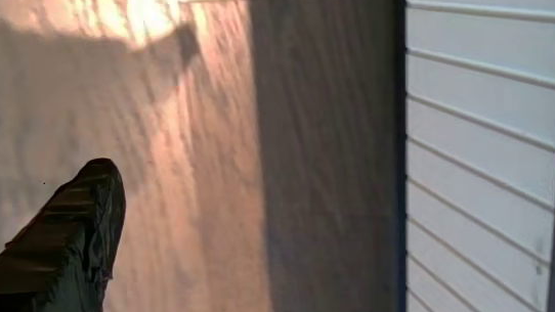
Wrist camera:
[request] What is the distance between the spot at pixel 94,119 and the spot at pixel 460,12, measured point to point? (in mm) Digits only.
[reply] 226
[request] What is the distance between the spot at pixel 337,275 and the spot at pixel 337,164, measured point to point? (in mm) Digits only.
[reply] 82
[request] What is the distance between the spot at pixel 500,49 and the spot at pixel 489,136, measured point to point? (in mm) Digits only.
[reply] 33
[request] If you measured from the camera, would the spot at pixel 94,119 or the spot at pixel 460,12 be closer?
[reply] spot at pixel 460,12
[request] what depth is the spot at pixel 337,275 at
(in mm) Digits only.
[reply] 466
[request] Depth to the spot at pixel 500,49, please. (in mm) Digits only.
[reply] 236
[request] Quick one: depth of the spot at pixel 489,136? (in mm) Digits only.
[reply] 248
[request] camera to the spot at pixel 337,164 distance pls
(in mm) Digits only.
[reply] 446
